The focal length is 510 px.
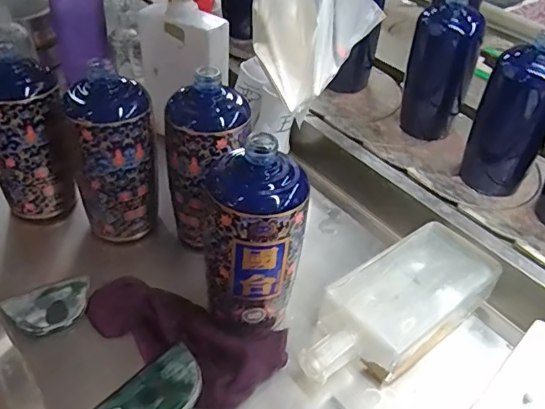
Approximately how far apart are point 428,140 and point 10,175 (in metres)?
0.525

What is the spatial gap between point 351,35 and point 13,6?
53.7 cm

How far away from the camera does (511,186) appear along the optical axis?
0.611 meters

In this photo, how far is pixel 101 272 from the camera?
1.687 ft

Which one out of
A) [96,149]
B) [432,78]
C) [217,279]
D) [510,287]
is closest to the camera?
[217,279]

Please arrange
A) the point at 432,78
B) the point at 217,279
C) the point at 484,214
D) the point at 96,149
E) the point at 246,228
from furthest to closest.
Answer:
1. the point at 432,78
2. the point at 484,214
3. the point at 96,149
4. the point at 217,279
5. the point at 246,228

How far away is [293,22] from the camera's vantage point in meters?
0.466

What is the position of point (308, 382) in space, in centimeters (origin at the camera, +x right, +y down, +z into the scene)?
(3.1, 15.6, 44.4)

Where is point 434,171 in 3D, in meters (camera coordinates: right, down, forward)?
(0.210, -0.043, 0.654)

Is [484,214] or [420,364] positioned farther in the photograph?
[484,214]

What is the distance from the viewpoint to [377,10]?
579mm

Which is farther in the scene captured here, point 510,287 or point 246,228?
point 510,287

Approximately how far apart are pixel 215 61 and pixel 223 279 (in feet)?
1.035

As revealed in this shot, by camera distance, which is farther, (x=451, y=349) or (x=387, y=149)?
(x=387, y=149)

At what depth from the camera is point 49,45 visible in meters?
0.804

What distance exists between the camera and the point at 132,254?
54.1 centimetres

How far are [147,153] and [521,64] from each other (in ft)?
1.323

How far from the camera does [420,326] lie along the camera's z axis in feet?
1.440

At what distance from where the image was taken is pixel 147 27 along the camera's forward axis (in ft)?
2.030

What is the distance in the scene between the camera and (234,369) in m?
0.420

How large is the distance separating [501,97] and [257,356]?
390mm

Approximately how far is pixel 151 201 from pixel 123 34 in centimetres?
33.3

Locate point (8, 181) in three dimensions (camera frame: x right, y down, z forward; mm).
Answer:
(-275, -24, 527)
